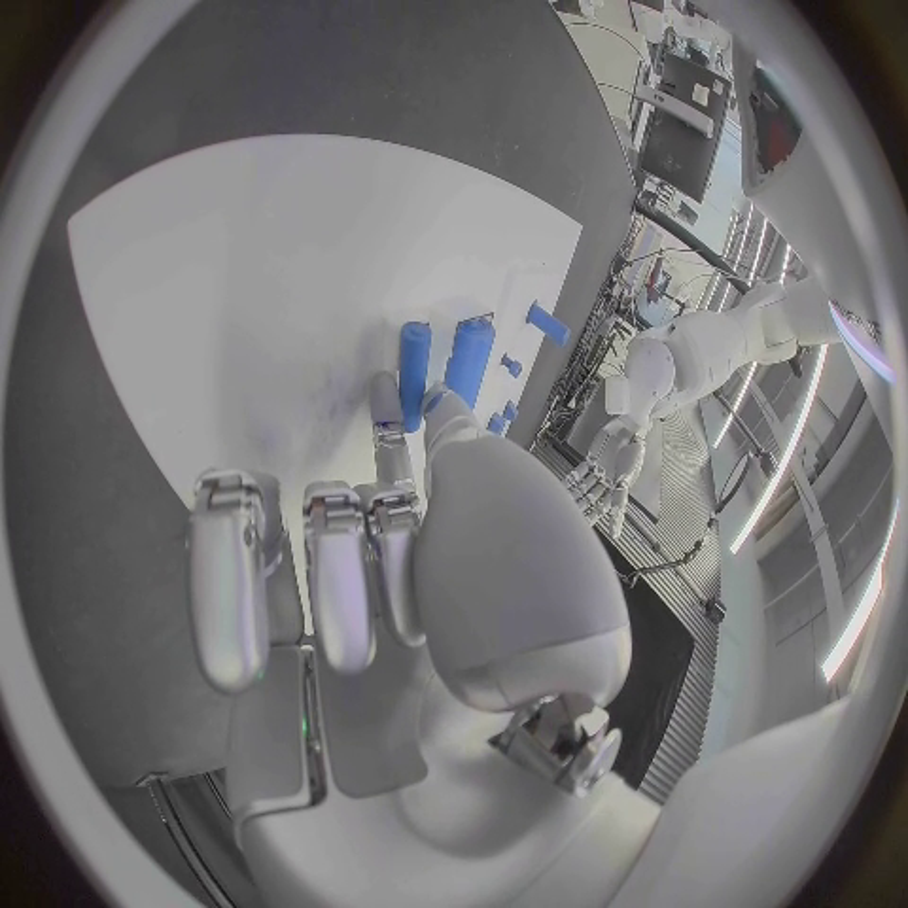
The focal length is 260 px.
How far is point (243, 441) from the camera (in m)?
0.088
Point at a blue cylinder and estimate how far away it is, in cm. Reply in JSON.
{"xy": [473, 339], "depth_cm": 13.9}
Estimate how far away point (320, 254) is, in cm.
7.7
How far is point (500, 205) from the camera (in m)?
0.131
